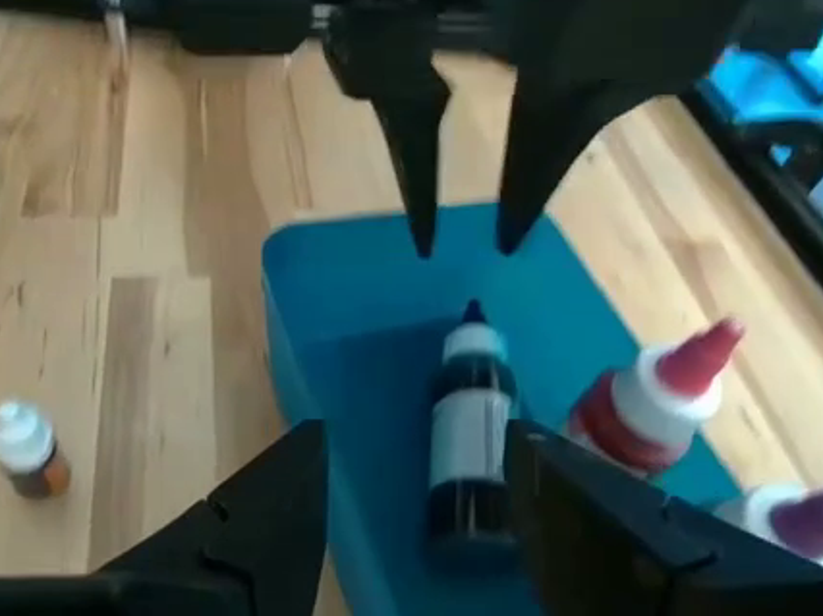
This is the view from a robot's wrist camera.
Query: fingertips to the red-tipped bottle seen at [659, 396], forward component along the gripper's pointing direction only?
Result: 7.3 cm
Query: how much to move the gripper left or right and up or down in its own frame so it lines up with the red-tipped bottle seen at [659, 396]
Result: right 7.7 cm / down 2.7 cm
